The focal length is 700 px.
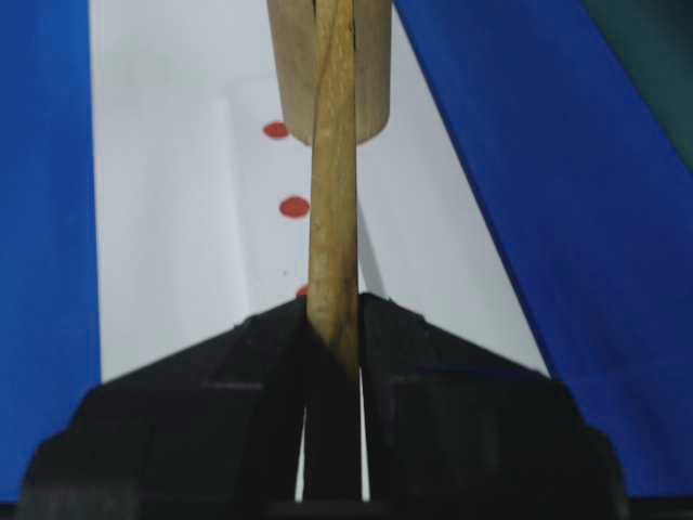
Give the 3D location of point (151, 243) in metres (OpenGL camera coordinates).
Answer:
(-0.104, 0.015, -0.383)

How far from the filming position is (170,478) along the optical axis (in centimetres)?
6.3

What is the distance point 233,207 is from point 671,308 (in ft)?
0.79

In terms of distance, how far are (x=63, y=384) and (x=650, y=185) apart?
33.7 cm

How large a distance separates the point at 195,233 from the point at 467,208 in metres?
0.15

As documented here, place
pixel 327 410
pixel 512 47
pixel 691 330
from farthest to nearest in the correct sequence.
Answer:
pixel 512 47, pixel 691 330, pixel 327 410

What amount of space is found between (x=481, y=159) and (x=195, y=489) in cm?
38.0

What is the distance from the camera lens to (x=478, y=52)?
0.47 m

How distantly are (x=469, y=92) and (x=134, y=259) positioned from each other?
23.3 cm

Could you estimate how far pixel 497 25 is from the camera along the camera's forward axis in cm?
49.2

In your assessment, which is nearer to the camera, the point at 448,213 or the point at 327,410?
the point at 327,410

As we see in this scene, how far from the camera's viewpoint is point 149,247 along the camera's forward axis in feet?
1.25

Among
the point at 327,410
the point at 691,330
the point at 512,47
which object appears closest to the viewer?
the point at 327,410

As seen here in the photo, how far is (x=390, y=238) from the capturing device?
1.256ft

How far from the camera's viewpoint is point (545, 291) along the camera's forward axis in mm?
368

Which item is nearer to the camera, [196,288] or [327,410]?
[327,410]

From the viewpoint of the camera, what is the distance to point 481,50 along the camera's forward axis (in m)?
0.48

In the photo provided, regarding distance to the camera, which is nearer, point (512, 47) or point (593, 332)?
point (593, 332)

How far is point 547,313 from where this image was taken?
36.2 cm

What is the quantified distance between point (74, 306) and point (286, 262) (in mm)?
111

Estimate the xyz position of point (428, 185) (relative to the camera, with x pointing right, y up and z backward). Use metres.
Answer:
(0.049, 0.048, -0.405)

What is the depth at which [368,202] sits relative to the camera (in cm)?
39.9

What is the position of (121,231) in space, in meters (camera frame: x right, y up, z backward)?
(-0.121, 0.021, -0.388)
